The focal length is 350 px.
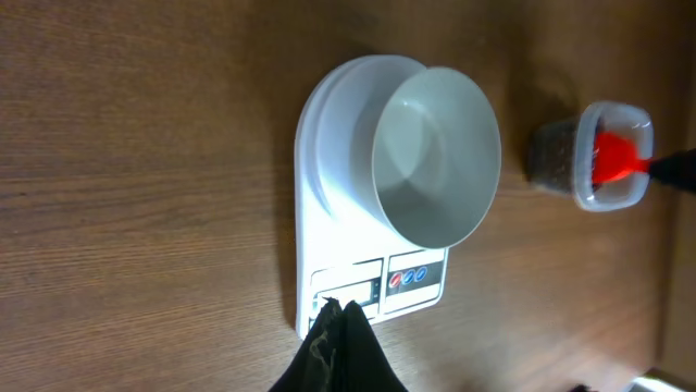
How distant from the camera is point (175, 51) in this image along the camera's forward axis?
0.729 feet

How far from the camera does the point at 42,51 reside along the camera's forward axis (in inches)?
7.44

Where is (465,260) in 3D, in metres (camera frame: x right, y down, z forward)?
(0.130, 0.070, 0.389)

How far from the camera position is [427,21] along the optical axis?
330 mm

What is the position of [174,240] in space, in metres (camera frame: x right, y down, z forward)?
(-0.115, 0.028, 0.231)

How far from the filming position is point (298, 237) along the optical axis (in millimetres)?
262

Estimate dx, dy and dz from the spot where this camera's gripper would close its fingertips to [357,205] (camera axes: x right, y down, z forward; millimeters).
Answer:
(7, -28, 161)

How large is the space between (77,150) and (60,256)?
61mm

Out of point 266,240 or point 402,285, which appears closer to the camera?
point 266,240

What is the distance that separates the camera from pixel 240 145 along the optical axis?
24.9 centimetres

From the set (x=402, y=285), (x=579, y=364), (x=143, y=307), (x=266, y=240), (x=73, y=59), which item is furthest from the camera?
(x=579, y=364)

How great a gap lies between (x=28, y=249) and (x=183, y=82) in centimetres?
12.9

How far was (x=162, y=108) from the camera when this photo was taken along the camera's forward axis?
0.221 meters

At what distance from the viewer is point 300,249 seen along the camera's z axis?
259 millimetres

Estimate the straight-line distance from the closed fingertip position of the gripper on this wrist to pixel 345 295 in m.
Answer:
0.195

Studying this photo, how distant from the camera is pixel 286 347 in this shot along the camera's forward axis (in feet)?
0.925

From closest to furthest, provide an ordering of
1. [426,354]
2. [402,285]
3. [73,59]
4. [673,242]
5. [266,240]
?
[73,59] → [266,240] → [402,285] → [426,354] → [673,242]

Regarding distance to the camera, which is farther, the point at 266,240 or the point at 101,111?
the point at 266,240

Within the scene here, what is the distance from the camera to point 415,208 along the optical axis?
0.913 feet

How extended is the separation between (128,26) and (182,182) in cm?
9.7

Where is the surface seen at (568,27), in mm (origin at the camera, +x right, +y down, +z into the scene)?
(288, -221, 458)

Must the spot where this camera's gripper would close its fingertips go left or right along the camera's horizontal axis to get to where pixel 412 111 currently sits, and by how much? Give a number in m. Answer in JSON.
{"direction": "right", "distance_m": 0.050}

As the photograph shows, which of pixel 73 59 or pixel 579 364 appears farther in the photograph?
pixel 579 364

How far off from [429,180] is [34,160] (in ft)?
0.845

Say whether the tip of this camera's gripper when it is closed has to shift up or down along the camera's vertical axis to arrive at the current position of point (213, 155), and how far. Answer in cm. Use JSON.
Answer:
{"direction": "up", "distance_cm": 6.2}

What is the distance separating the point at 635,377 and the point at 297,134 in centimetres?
87.3

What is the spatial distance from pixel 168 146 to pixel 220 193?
0.044m
